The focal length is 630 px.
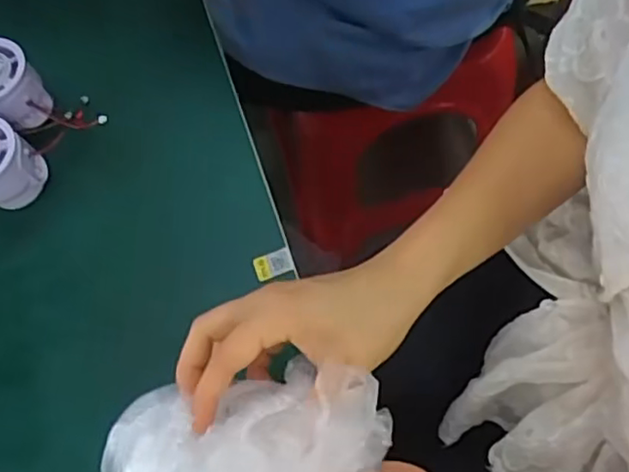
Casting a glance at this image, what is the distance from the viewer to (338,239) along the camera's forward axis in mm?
1237

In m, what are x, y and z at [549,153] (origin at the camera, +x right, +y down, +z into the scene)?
(0.144, -0.051, 0.374)

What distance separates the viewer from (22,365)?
42.1 cm

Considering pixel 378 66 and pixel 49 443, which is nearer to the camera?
pixel 49 443

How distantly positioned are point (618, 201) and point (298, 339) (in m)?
0.163

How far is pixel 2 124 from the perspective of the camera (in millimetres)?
423

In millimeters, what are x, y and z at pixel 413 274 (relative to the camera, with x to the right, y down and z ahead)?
(55, 21, 348)

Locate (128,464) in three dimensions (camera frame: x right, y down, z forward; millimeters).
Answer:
(-84, 103, 303)

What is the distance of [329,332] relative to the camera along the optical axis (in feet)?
1.041

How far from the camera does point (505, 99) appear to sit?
2.778ft

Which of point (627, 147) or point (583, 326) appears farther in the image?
point (583, 326)

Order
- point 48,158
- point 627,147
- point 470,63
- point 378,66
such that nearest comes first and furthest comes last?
point 627,147 → point 48,158 → point 378,66 → point 470,63

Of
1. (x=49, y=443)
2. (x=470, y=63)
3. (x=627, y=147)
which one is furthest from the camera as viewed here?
(x=470, y=63)

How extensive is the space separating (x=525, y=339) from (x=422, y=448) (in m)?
0.128

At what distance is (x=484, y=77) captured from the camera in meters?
0.800

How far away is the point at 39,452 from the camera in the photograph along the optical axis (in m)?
0.407

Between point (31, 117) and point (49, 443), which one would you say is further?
point (31, 117)

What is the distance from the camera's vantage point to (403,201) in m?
1.151

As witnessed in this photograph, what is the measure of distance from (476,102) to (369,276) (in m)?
0.577

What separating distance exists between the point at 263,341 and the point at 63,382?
0.172 meters

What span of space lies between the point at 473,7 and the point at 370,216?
23.67 inches

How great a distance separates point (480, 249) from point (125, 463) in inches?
8.68

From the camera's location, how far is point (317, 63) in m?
0.654
